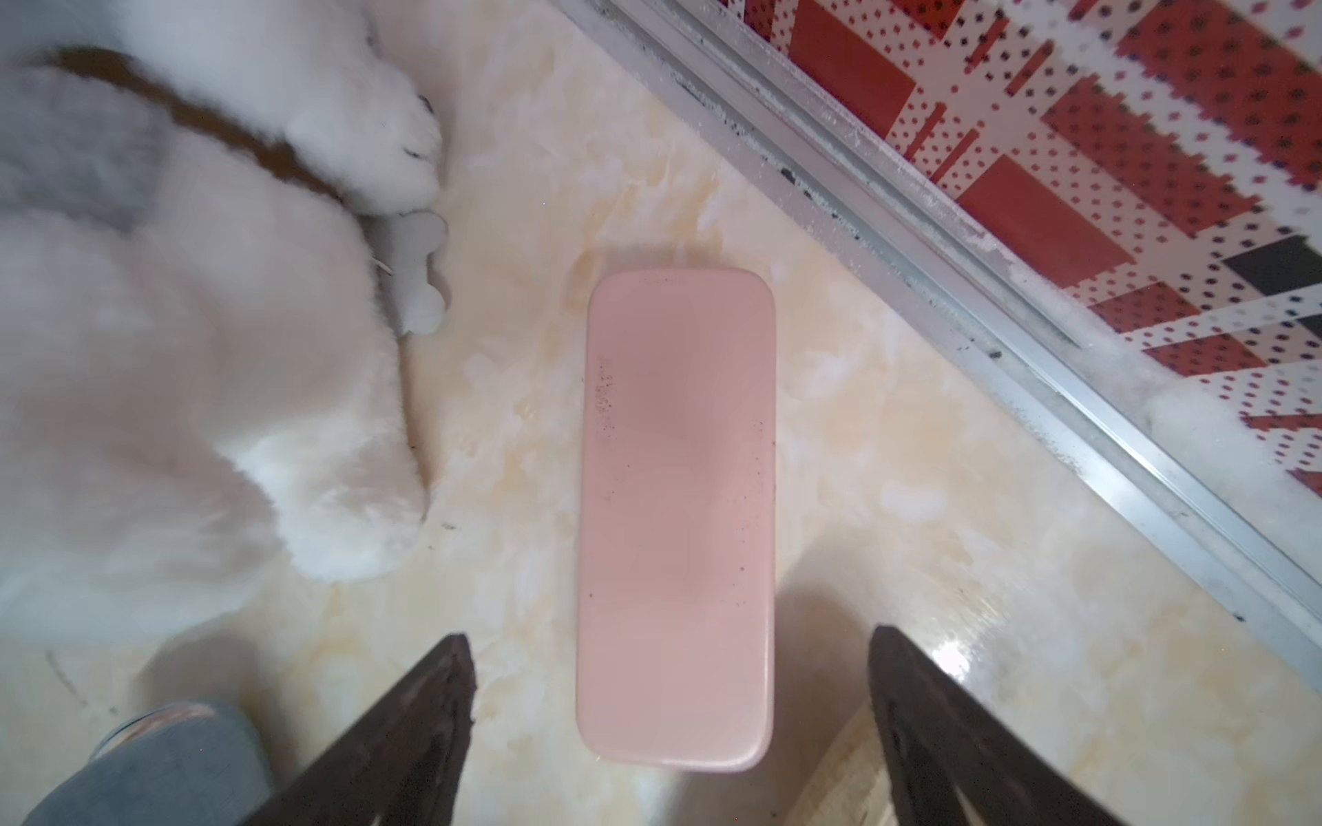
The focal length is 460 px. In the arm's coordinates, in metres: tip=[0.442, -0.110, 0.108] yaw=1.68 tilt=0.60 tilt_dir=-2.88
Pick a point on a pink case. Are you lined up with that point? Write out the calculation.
Pink case: pixel (677, 500)
Where the gripper would land if it went straight down: (686, 588)
Error right in the picture ≈ -0.003 m
Error up in the picture ≈ 0.028 m
Picture right, in the arm's axes = (cos(yaw), sin(yaw)) = (cos(1.68), sin(1.68)) = (-0.109, 0.994)
Picture up, in the arm's axes = (-sin(yaw), cos(yaw)) = (-0.994, -0.109)
Move = error right × picture right + error up × picture up = -0.003 × (-0.109, 0.994) + 0.028 × (-0.994, -0.109) = (-0.028, -0.006) m
New position = tip + move = (0.442, -0.110) + (-0.028, -0.006) = (0.414, -0.116) m
Distance to move = √((-0.028)² + (-0.006)²) = 0.029 m
Lined up (within 0.02 m)? 0.029 ≥ 0.02, so no
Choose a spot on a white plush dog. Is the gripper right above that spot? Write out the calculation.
White plush dog: pixel (179, 394)
Where the gripper would land if it went straight down: (686, 588)
Error right in the picture ≈ -0.117 m
Error up in the picture ≈ 0.055 m
Picture right, in the arm's axes = (cos(yaw), sin(yaw)) = (cos(1.68), sin(1.68)) = (-0.109, 0.994)
Picture up, in the arm's axes = (-sin(yaw), cos(yaw)) = (-0.994, -0.109)
Move = error right × picture right + error up × picture up = -0.117 × (-0.109, 0.994) + 0.055 × (-0.994, -0.109) = (-0.042, -0.122) m
New position = tip + move = (0.442, -0.110) + (-0.042, -0.122) = (0.400, -0.232) m
Distance to move = √((-0.042)² + (-0.122)²) = 0.129 m
Lined up (within 0.02 m)? 0.129 ≥ 0.02, so no
